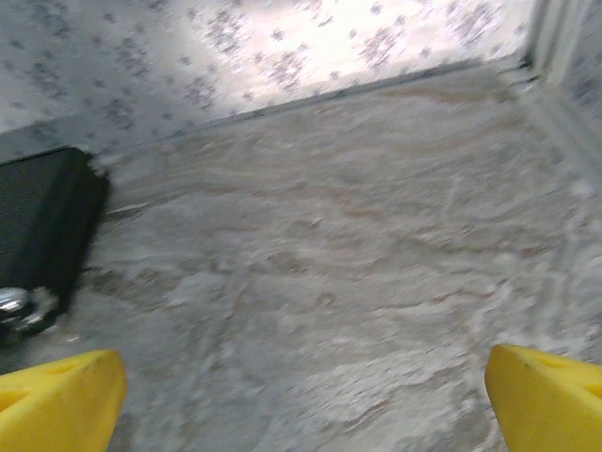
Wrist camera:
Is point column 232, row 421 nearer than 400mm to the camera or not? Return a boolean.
True
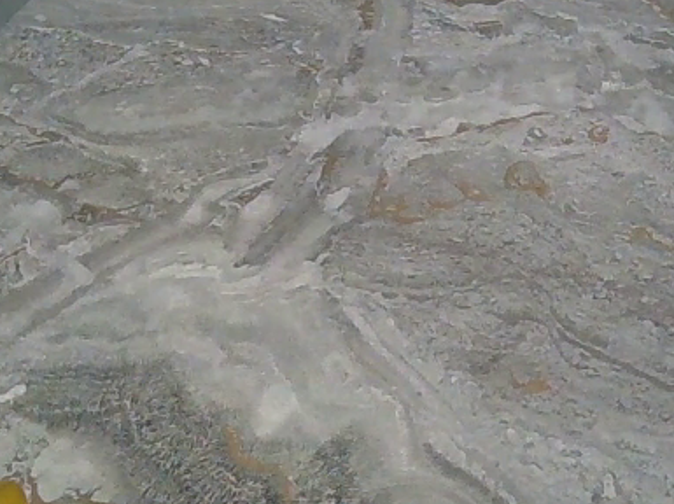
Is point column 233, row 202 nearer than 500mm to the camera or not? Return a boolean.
True
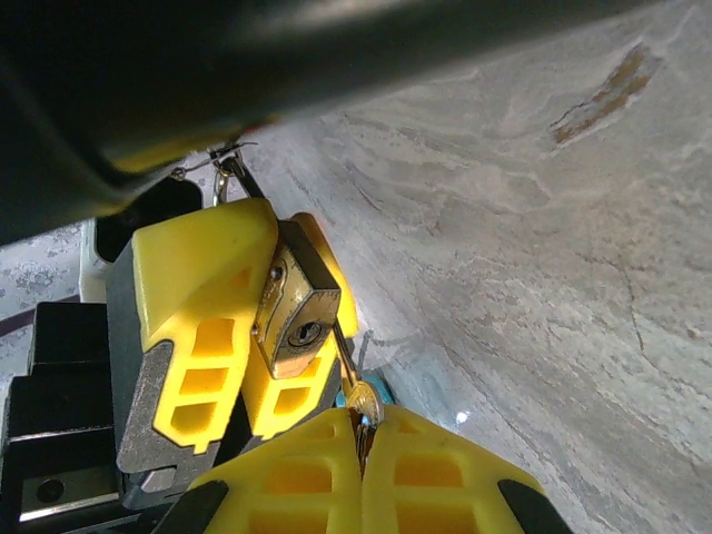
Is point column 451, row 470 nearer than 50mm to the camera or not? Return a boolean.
False
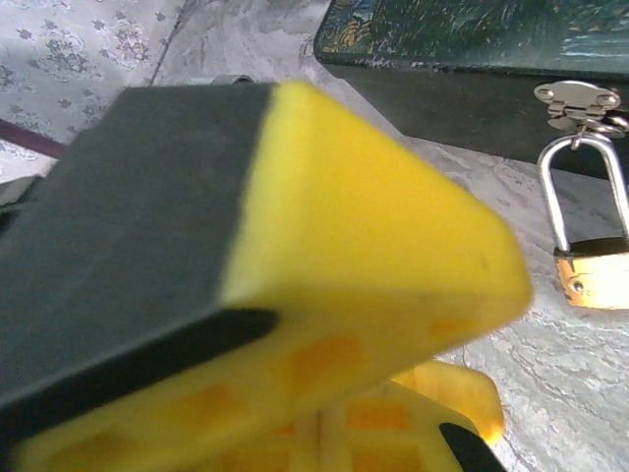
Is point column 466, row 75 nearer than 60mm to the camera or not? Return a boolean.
False
